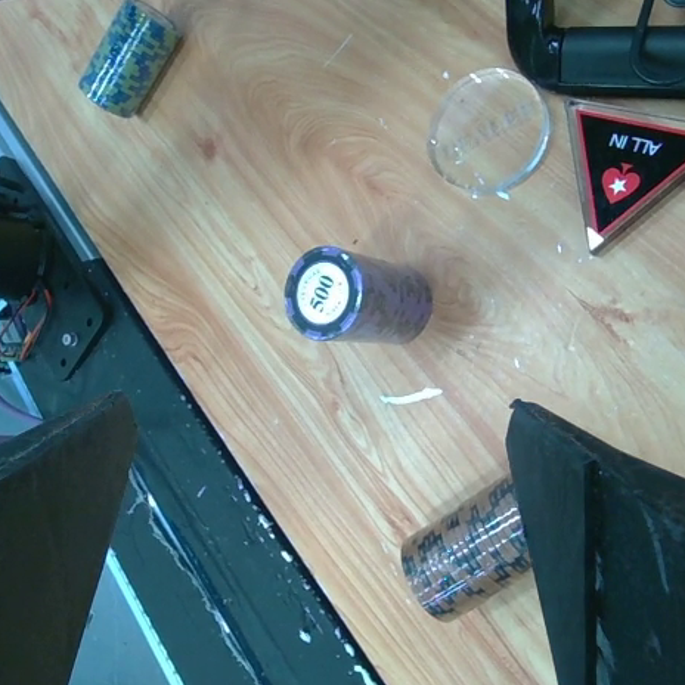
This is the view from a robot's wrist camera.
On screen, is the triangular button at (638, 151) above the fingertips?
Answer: Yes.
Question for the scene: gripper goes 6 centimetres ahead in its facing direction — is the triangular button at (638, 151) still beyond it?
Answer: Yes
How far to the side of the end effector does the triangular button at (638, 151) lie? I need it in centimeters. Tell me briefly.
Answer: Probably 12.7 centimetres to the right.
